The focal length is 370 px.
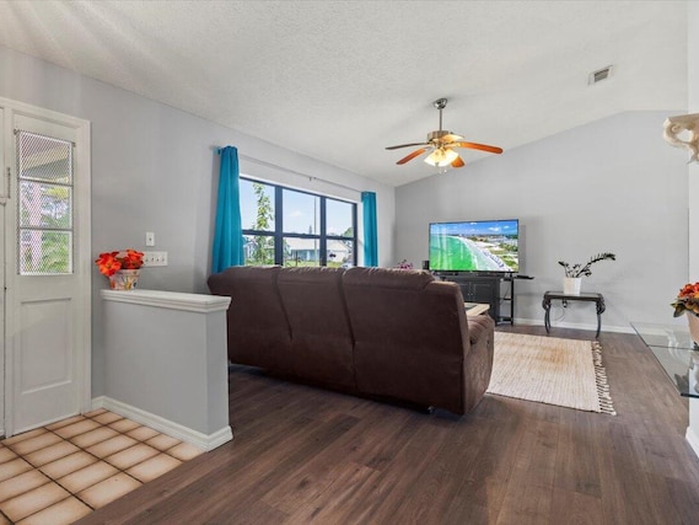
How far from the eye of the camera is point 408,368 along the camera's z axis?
2.42 m

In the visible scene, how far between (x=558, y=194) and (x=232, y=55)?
488 centimetres

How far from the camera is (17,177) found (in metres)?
2.37

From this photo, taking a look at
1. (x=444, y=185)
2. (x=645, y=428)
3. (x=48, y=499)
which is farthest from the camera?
(x=444, y=185)

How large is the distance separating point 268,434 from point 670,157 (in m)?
5.85

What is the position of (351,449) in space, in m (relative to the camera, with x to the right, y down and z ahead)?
(0.01, 1.03, 2.06)

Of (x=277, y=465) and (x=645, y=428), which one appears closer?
(x=277, y=465)

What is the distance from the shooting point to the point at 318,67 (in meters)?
2.94

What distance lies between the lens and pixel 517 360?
12.3ft

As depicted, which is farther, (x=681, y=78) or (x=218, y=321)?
(x=681, y=78)

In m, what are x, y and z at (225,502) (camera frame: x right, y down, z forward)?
(-0.54, 1.04, 1.64)

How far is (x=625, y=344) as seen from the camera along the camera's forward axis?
4349 millimetres

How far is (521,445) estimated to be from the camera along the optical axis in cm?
209

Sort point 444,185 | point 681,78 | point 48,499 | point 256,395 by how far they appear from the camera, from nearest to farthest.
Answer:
point 48,499
point 256,395
point 681,78
point 444,185

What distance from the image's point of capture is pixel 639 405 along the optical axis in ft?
8.62

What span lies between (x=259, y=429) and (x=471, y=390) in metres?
1.33

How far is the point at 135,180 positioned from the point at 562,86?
13.8ft

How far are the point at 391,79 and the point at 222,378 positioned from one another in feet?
8.97

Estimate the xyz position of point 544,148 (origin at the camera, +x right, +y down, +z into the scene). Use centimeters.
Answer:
(296, -173, 560)

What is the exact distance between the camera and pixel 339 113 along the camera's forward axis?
3.83 meters

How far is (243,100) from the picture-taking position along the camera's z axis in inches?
130

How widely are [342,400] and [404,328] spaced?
2.69 feet

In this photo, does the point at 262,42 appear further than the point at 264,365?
No
